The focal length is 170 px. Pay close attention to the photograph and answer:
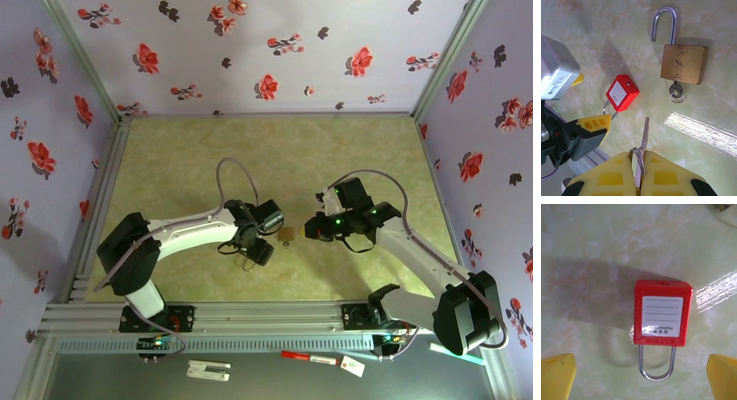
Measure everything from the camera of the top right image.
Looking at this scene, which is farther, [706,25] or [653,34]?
[653,34]

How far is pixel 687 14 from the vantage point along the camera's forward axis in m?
0.18

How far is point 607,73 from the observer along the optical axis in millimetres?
287

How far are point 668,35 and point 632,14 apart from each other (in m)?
0.07

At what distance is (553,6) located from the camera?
1.262ft

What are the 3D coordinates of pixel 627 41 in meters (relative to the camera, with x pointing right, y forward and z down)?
(-0.018, 0.246, -0.085)

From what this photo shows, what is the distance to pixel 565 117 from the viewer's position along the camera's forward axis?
0.43 metres

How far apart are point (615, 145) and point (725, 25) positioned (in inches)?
9.74

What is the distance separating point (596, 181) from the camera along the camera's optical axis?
6.5 centimetres

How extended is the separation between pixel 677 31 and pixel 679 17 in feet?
0.05

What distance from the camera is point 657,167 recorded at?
0.07 metres

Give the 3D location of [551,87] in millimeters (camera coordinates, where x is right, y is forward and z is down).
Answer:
(-74, 136, -8)

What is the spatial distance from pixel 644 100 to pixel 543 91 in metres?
0.14

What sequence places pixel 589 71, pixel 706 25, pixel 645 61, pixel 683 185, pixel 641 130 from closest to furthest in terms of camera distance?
pixel 683 185
pixel 706 25
pixel 645 61
pixel 641 130
pixel 589 71

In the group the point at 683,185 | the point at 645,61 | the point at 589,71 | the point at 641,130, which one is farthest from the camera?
the point at 589,71

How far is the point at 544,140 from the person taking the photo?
0.15m

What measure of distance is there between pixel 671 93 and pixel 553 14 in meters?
0.37

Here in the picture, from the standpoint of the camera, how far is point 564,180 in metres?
0.43

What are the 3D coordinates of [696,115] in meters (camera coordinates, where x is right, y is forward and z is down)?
(0.066, 0.193, 0.020)

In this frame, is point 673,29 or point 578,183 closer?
point 578,183

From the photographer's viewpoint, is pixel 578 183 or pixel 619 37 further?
pixel 619 37

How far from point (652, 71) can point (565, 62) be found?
0.12 metres

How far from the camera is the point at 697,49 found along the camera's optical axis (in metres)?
0.17
